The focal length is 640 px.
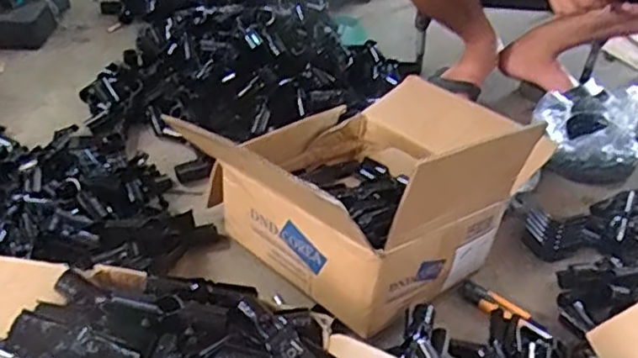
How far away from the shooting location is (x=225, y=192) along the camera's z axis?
3.235ft

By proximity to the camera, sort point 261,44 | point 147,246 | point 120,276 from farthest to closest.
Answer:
point 261,44, point 147,246, point 120,276

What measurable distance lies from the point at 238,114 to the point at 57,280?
545 mm

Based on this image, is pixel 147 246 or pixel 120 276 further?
pixel 147 246

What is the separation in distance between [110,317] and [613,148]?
929mm

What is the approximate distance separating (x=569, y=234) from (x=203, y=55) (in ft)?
2.367

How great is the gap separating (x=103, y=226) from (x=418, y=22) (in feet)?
2.722

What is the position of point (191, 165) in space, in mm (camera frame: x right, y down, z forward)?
(-222, -24, 1123)

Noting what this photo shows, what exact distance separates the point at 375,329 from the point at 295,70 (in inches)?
22.27

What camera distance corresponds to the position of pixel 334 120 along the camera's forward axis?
111.0 cm

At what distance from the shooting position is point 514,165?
2.927 ft

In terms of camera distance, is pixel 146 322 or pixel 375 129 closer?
pixel 146 322

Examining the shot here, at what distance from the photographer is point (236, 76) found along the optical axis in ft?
3.937

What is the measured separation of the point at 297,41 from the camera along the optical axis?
124.8cm

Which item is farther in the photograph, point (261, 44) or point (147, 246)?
point (261, 44)

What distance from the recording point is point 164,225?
3.183 ft

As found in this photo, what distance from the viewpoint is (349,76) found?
129.2cm

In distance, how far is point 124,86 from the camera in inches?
48.92

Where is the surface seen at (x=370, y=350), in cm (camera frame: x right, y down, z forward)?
(5.9, 19.7, 74.0)

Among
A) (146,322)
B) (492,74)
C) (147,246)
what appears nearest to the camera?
(146,322)

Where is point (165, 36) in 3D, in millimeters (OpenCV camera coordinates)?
(-324, -301, 1360)

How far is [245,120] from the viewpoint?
4.008 ft

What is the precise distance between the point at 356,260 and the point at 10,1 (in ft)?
3.678
